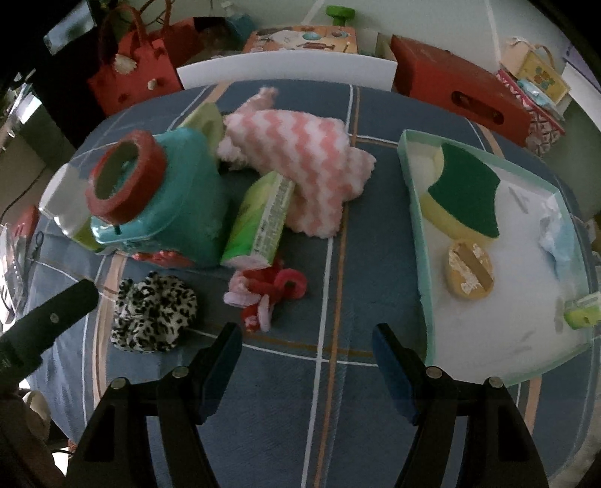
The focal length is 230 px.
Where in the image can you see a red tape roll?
[126, 176]

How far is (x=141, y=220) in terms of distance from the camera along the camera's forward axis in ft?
0.313

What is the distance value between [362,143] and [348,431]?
0.867 ft

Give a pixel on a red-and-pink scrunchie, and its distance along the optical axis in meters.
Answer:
[269,291], 0.146 meters

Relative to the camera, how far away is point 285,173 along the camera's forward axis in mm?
158

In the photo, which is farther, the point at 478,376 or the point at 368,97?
the point at 368,97

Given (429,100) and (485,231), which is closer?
(485,231)

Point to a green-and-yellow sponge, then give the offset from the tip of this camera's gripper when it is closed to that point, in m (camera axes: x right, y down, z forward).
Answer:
[466,192], offset (0.142, -0.101, 0.031)

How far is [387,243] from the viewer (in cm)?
17.6

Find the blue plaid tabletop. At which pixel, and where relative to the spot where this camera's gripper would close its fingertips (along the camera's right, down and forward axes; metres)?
[338,413], offset (0.023, 0.067, 0.006)

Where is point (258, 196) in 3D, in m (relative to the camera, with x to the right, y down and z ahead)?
(-0.030, -0.046, 0.148)

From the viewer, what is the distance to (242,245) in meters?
0.135

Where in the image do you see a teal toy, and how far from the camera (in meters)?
(188,203), 0.111 meters

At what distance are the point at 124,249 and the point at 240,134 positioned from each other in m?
0.112

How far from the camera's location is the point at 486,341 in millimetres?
143

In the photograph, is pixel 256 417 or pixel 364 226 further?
pixel 364 226

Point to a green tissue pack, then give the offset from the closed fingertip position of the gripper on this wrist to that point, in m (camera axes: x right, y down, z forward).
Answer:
[263, 222], offset (-0.026, -0.063, 0.009)

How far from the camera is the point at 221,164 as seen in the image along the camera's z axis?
7.91 inches

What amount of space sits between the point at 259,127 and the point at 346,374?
17.8 centimetres

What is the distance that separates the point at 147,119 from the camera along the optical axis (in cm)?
26.1

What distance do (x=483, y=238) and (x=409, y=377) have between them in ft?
0.494

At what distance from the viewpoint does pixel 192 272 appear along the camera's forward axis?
172 mm

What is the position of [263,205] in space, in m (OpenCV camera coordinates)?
(-0.026, -0.037, 0.141)
